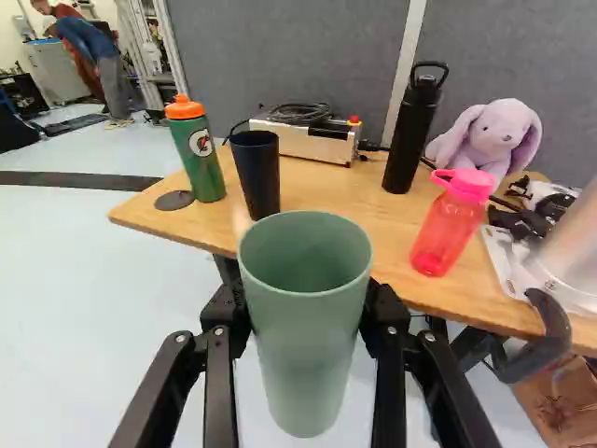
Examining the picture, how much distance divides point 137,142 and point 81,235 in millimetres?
1790

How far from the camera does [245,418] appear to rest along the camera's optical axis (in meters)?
0.70

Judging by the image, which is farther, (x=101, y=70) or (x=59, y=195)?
(x=101, y=70)

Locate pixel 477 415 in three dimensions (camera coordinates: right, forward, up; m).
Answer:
(0.064, 0.081, -0.069)

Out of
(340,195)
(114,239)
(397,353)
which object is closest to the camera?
(397,353)

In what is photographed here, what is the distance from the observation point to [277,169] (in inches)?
15.98

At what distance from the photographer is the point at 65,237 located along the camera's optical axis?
1.36 meters

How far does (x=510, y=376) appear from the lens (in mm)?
323

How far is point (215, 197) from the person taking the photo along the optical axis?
0.51 meters

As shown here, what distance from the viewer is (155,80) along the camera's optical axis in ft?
8.84

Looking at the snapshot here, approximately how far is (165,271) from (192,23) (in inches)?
41.67

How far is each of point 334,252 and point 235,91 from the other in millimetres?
919

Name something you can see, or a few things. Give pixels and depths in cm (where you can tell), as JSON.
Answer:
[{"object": "green cup", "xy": [308, 374]}, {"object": "table", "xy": [382, 246], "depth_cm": 41.4}, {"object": "pink bottle", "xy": [450, 229], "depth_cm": 30.5}, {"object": "black cup", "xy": [256, 172], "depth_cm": 38.4}, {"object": "green bottle", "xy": [198, 154], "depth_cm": 43.7}]

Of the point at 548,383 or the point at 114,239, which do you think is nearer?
the point at 548,383

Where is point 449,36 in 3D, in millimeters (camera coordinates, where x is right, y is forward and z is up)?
(377, 575, 521)

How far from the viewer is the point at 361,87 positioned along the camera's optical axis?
707mm

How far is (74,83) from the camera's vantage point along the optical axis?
13.529 ft

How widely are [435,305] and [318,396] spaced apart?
25.4cm
